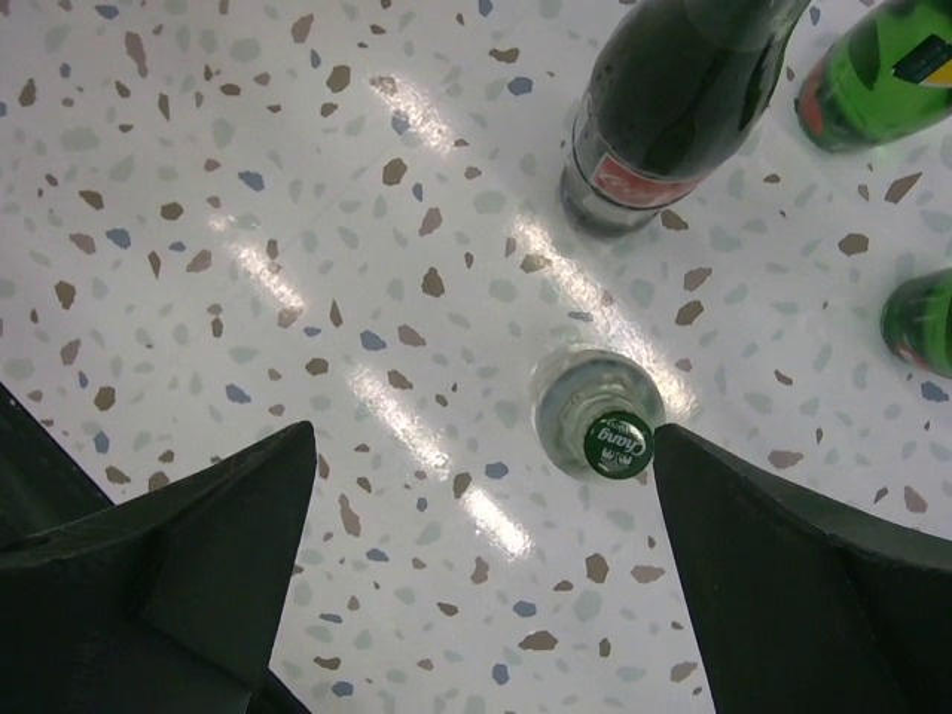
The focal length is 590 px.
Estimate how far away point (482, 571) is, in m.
0.406
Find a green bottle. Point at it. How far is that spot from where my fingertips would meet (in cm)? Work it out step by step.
Where the fingertips would meet: pixel (482, 436), depth ≈ 14.9 cm
Green bottle: pixel (917, 313), depth ≈ 34.4 cm
Forward = object depth - fingertip depth = 34.4 - 14.9 = 19.5 cm
Right of the fingertips ≈ 25.7 cm
Down from the fingertips ≈ -4.9 cm
Total distance = sqrt(forward^2 + right^2 + down^2) = sqrt(19.5^2 + 25.7^2 + (-4.9)^2) = 32.6 cm
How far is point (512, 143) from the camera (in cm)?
38.1
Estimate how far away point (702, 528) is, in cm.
11.5
